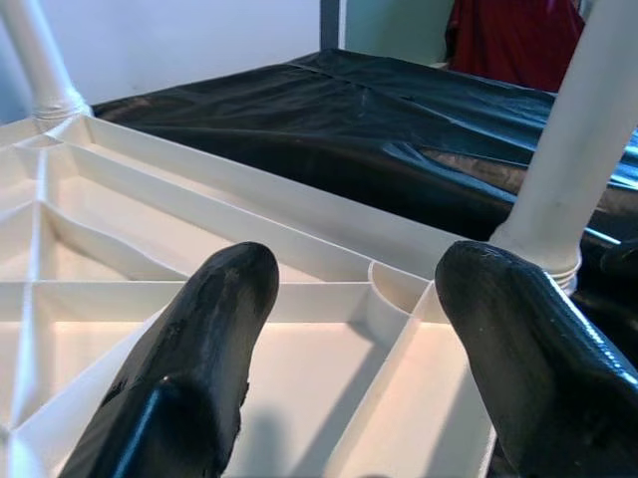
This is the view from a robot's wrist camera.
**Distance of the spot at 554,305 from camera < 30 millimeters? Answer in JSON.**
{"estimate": false}

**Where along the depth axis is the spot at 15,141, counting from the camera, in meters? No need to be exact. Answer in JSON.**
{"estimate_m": 0.37}

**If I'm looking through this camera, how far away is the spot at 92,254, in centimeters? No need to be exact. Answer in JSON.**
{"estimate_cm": 25}

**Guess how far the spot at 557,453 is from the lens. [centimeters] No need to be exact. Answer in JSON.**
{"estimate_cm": 6}

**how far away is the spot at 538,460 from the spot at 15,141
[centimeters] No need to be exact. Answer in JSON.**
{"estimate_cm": 45}

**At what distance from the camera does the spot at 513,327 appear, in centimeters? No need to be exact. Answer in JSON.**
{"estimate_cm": 7}

